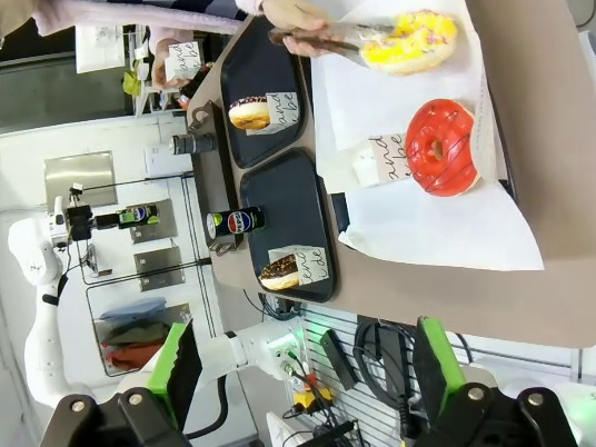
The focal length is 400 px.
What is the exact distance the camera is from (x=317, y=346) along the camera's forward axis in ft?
3.469

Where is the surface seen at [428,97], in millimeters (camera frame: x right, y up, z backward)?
(135, 130, -386)

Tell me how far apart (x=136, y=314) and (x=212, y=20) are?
3017mm

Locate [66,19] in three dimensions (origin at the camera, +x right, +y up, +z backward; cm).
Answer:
(-48.7, 42.7, -67.0)

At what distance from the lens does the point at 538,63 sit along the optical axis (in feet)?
0.951

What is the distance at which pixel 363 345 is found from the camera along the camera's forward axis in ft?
2.739

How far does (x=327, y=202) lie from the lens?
626mm

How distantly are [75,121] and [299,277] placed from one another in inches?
136.67

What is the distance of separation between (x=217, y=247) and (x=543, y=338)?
930 millimetres

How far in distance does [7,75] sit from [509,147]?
13.535 ft

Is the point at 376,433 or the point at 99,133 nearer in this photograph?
the point at 376,433

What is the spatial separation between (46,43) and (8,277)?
7.083 ft

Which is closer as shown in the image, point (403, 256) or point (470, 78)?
point (470, 78)

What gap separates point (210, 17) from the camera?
0.801 meters

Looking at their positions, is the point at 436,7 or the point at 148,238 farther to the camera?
the point at 148,238

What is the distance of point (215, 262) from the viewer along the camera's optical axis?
4.164ft

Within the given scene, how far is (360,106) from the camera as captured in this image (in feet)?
1.534

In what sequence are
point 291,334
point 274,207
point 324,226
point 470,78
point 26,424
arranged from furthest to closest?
point 26,424 > point 291,334 > point 274,207 > point 324,226 > point 470,78

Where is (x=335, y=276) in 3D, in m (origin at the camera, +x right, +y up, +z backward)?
(0.060, -0.085, -0.640)

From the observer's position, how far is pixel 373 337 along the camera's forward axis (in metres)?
0.804

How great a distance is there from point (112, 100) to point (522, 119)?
378.3 cm

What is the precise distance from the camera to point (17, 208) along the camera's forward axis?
2.982 metres

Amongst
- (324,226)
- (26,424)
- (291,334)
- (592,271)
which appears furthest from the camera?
(26,424)
